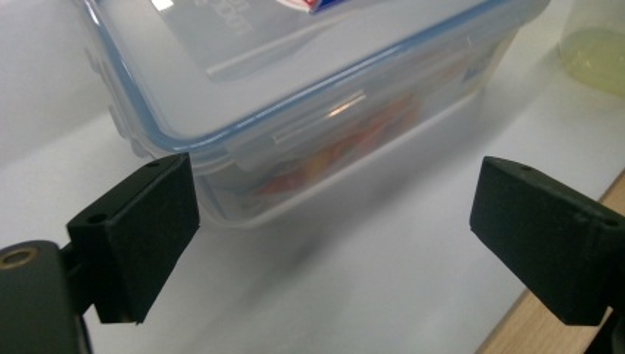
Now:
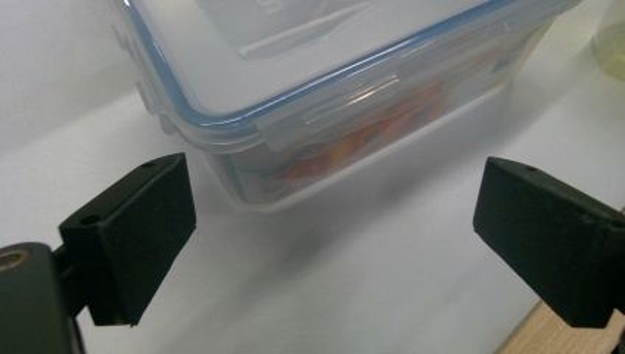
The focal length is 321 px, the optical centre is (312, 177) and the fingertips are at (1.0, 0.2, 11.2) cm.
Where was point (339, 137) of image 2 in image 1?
[312, 153]
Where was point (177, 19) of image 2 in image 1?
[146, 41]
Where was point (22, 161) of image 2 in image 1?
out of view
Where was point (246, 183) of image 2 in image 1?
[224, 201]
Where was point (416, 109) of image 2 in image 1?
[389, 121]
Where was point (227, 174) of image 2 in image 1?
[205, 194]
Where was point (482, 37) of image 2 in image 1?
[446, 52]
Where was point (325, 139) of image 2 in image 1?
[296, 156]
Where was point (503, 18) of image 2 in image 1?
[465, 33]
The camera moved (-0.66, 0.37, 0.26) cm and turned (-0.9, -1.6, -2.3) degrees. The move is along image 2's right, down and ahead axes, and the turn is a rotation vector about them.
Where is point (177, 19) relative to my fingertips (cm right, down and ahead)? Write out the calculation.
Same point in image 1: (146, 41)
Lens distortion: small
Corrected for the turn = (146, 41) rotated by (0.9, 1.6, 2.3) degrees = (162, 31)
Shift in x = 162 - 177 = -15 px
Pixels from centre = 162 - 312 = -150 px
Depth = (focal length · move right - pixels from centre · move ahead) / shift = (321 · (-0.66) - (-150) · 0.26) / (-15) = (-211.86 - (-39)) / (-15) = -172.86 / (-15) = 11.5 cm
Right of the camera = (x - centre x) · depth / focal length = (177 - 312) · 11.5 / 321 = -4.8 cm
Down from the camera = (y - centre y) · depth / focal length = (19 - 177) · 11.5 / 321 = -5.7 cm
From the fingertips = (right, down, depth) - fingertips = (-4.8, -5.7, 11.5) - (1.0, 0.2, 11.2) = (-5.8, -5.9, 0.3) cm
Would closing now pinch that exact spot? no
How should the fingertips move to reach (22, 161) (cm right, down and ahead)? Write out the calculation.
Same point in image 1: out of view, so can't triangulate
Estimated depth ≈ 17.1 cm
Right of the camera ≈ -15.6 cm
Down from the camera ≈ -0.8 cm
From the fingertips = (right, down, depth) - fingertips = (-15.6, -0.8, 17.1) - (1.0, 0.2, 11.2) = (-16.6, -1.0, 5.9) cm
Would closing now pinch that exact spot? no
